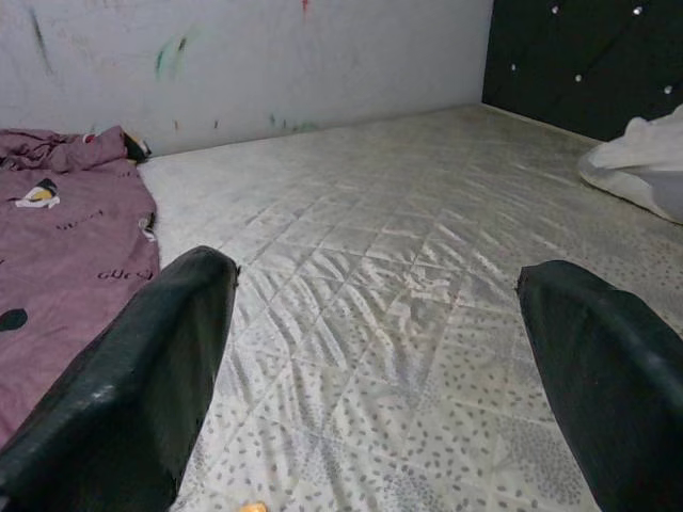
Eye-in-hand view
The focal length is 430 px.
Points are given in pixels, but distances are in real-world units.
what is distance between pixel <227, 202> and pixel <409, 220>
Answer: About 42.8 centimetres.
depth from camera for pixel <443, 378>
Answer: About 56.3 centimetres.
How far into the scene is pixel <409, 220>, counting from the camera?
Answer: About 92.0 centimetres.
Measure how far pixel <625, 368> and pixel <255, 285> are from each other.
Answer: About 70.7 centimetres.
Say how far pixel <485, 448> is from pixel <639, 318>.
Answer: About 47.1 centimetres.
